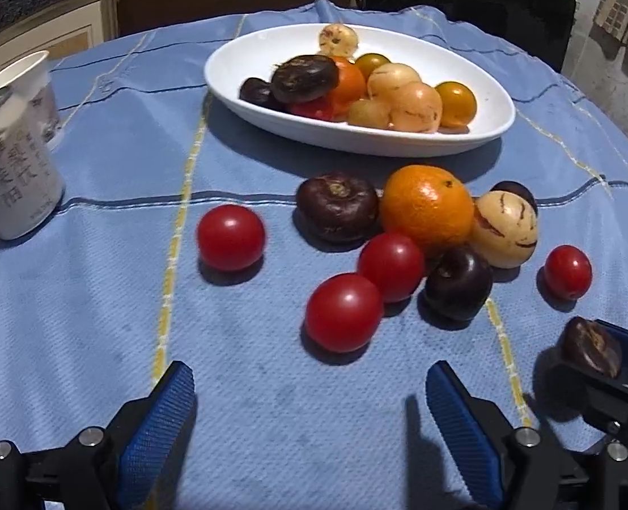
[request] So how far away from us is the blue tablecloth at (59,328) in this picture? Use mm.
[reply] 137 millimetres.
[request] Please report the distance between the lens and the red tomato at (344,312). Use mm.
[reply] That's 126 millimetres.
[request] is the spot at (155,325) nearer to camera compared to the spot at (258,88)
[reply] yes
